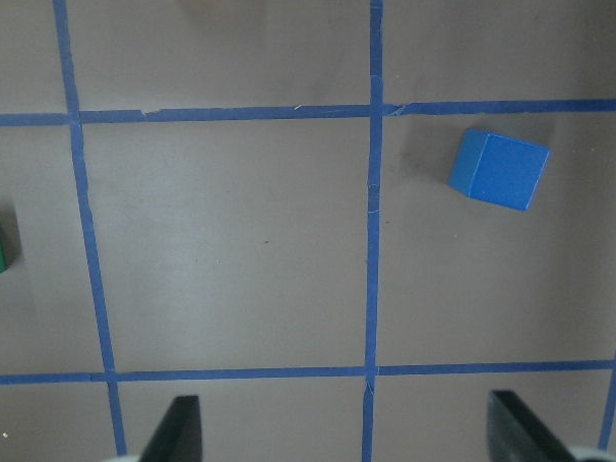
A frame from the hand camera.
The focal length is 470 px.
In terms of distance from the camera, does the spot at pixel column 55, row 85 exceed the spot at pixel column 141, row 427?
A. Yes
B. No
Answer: B
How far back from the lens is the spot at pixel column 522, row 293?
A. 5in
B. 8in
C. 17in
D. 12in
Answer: C
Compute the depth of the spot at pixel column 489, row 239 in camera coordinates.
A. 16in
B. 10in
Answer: A
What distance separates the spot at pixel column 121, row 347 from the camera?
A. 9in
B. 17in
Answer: B
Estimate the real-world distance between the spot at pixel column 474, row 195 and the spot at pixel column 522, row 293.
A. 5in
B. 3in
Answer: A
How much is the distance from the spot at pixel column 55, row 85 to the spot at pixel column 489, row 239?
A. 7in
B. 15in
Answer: B
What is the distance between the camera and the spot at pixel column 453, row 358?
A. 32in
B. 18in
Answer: B
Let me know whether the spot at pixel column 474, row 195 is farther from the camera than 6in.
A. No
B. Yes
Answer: B
